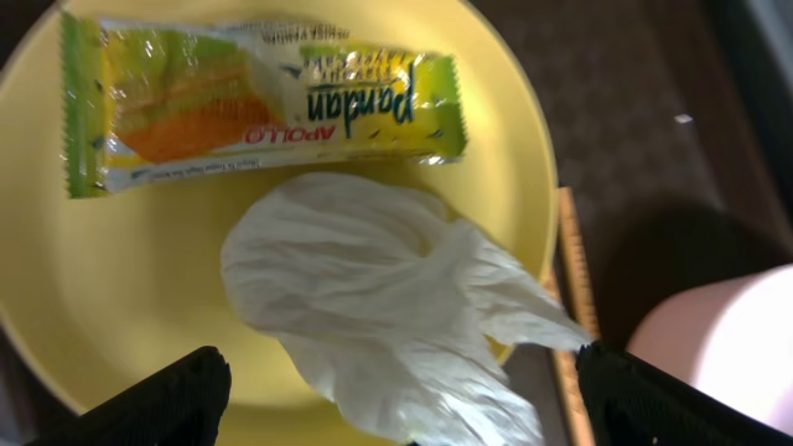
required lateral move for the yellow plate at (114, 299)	left
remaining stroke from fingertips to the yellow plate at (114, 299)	35 millimetres
